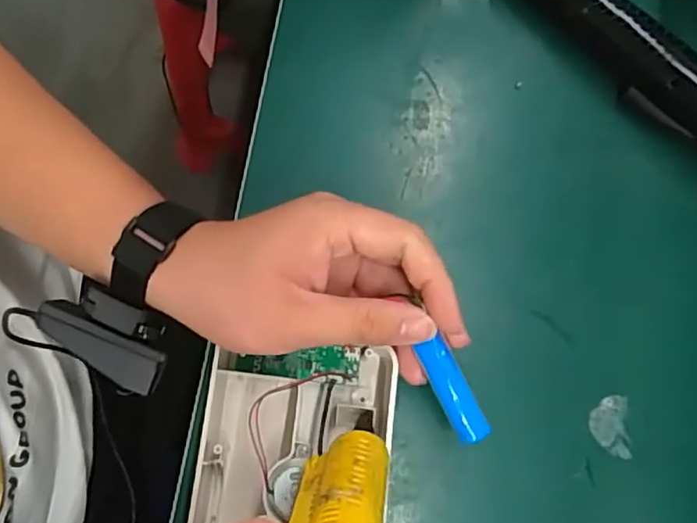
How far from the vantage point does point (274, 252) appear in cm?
29.7

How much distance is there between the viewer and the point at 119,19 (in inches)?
51.51

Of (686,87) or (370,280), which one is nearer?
(370,280)

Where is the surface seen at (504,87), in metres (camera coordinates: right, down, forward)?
(0.102, -0.115, 0.413)

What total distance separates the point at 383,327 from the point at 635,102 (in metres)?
0.24

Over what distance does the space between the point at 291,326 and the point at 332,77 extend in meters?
0.20

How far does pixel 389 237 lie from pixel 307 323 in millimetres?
57

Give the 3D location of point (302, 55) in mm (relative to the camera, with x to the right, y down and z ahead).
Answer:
(-33, -144, 426)

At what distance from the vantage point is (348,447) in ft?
0.96

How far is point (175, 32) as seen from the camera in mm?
989

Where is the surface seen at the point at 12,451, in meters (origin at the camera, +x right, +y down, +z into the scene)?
(-0.196, 0.110, 0.348)

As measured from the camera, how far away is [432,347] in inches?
12.27

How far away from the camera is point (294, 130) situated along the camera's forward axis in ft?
1.35

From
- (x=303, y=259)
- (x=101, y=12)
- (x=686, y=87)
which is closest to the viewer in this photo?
(x=303, y=259)

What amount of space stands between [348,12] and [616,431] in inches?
12.67

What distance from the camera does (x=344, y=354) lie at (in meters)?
0.35

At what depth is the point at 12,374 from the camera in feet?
1.20

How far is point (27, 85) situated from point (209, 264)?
163 mm

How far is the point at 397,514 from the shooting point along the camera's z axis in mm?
351

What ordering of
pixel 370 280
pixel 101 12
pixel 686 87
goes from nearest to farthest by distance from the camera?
pixel 370 280
pixel 686 87
pixel 101 12

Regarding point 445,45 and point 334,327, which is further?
point 445,45

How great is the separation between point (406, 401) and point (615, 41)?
0.846 feet

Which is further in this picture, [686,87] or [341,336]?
[686,87]
